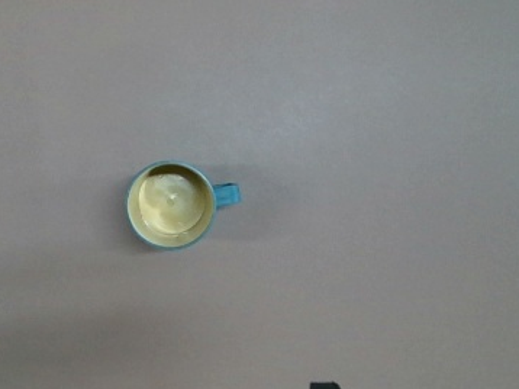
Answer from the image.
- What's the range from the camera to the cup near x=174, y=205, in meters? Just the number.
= 0.585
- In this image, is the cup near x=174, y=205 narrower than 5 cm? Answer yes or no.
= no
